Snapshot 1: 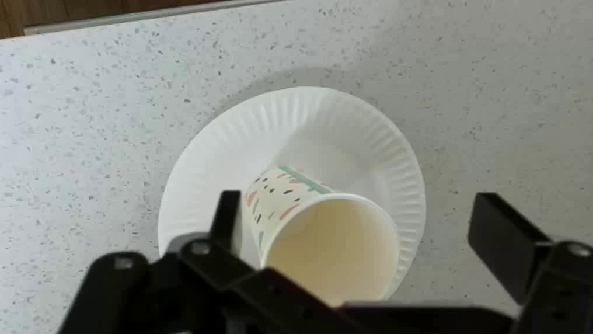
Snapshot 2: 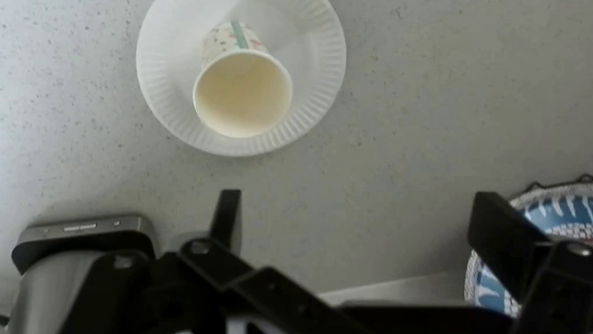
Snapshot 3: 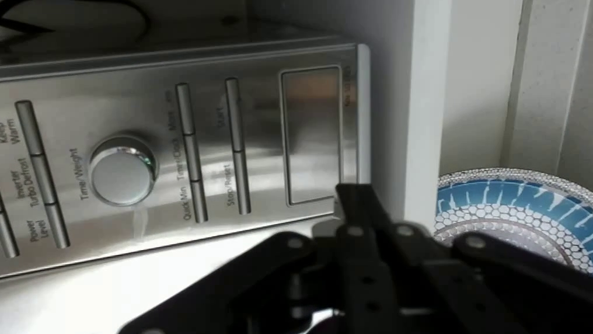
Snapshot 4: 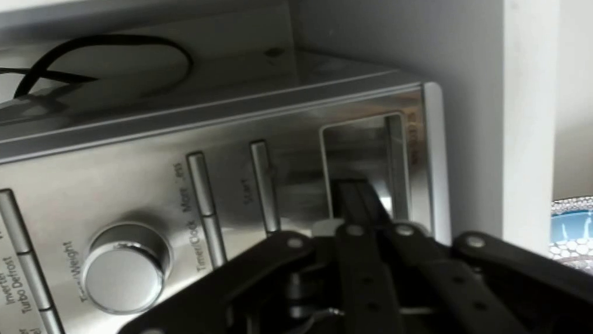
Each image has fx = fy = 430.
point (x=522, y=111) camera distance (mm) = 144
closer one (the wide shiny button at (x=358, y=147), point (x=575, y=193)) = wide shiny button at (x=358, y=147)
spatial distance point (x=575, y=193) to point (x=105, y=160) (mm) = 677
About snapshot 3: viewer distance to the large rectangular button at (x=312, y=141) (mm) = 207
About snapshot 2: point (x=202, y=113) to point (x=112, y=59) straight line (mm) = 145
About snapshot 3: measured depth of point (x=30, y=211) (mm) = 174
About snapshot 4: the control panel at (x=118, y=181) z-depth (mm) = 125
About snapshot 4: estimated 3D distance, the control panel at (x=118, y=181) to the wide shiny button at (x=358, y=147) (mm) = 79
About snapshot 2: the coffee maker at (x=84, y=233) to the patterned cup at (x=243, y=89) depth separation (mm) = 110
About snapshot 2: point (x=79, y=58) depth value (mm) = 430
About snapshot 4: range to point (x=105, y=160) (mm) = 122
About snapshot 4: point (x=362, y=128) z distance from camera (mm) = 148
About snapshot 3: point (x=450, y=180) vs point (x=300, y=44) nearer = point (x=300, y=44)
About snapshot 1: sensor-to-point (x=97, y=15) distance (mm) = 1034
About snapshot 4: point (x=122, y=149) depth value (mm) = 123
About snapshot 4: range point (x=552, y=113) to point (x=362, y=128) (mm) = 62
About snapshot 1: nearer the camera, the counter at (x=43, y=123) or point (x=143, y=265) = point (x=143, y=265)
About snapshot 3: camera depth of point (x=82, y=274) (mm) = 188
